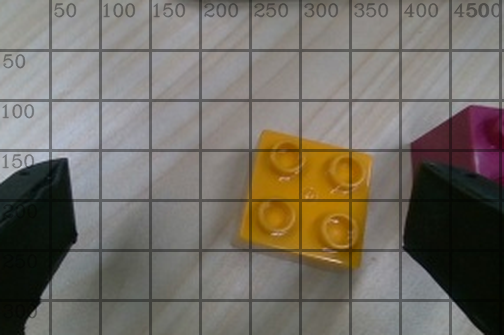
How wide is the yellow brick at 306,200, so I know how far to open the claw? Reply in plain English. Something like 3 centimetres.
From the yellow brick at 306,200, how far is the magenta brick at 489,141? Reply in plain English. roughly 5 centimetres
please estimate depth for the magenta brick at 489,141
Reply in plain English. Close to 10 centimetres.
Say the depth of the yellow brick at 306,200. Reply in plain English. 10 centimetres from the camera.
